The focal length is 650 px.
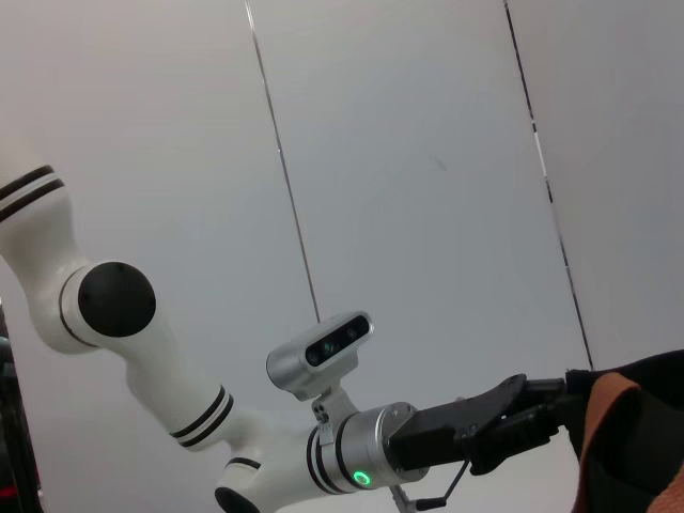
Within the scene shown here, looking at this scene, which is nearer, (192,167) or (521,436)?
(521,436)

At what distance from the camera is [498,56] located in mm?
963

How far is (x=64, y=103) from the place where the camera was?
0.875 meters

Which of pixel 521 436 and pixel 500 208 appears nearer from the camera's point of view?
pixel 521 436

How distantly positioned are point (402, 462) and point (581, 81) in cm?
61.2

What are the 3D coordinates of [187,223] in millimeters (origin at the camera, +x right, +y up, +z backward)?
(-222, 47, -890)

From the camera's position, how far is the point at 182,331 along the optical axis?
878 mm

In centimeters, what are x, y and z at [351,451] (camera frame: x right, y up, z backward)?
(0.2, -16.5, -55.4)

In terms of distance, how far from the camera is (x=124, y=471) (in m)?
0.840

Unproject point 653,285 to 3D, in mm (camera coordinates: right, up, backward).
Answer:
(392, -36, -842)

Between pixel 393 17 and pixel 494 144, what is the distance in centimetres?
23.6

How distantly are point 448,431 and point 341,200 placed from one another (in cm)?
48.7

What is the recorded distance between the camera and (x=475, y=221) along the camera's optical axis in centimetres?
94.9

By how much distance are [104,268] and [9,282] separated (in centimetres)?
37.5

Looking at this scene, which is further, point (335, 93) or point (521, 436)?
point (335, 93)

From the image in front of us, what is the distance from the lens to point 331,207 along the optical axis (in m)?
0.920

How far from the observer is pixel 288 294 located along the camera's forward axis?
35.53 inches

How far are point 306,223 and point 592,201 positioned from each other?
402mm

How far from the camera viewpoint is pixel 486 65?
96.0 centimetres

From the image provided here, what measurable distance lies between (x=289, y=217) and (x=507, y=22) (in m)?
0.441

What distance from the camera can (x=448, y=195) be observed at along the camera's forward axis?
3.102 ft
